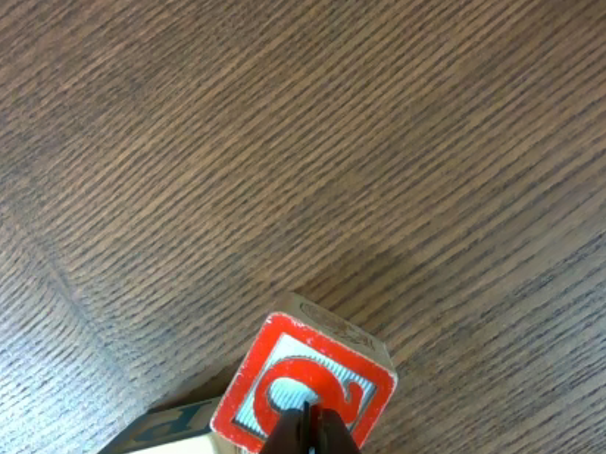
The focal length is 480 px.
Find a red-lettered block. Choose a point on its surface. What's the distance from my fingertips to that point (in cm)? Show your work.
Where the fingertips would meet: at (312, 432), depth ≈ 9.5 cm
Red-lettered block: at (319, 362), depth ≈ 9.5 cm
Ahead = object depth - fingertip depth = 9.5 - 9.5 = 0.0 cm
Right of the fingertips ≈ 0.2 cm
Down from the fingertips ≈ -1.4 cm
Total distance = sqrt(ahead^2 + right^2 + down^2) = sqrt(0.0^2 + 0.2^2 + (-1.4)^2) = 1.4 cm
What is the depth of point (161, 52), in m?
0.126
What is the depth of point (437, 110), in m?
0.123
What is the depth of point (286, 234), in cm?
12.7
